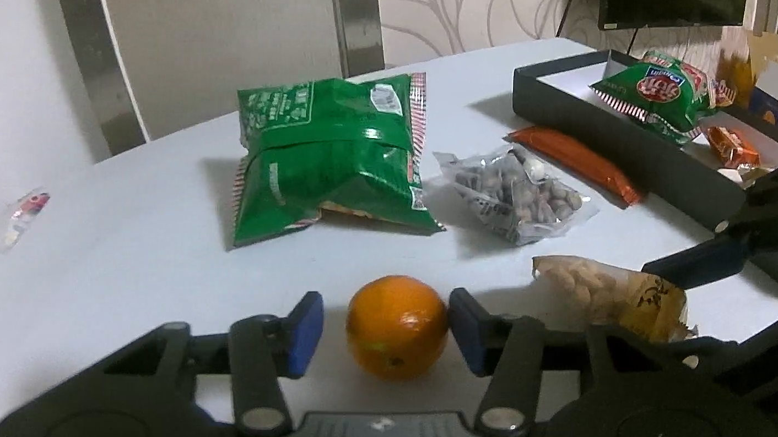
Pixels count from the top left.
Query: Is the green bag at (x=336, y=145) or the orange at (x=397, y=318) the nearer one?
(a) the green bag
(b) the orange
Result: b
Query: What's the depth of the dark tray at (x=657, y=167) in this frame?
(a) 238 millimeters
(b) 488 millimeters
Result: a
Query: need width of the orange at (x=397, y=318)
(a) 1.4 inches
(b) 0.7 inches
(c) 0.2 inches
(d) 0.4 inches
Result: a
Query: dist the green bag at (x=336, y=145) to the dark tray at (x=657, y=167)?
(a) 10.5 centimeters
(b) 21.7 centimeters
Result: b
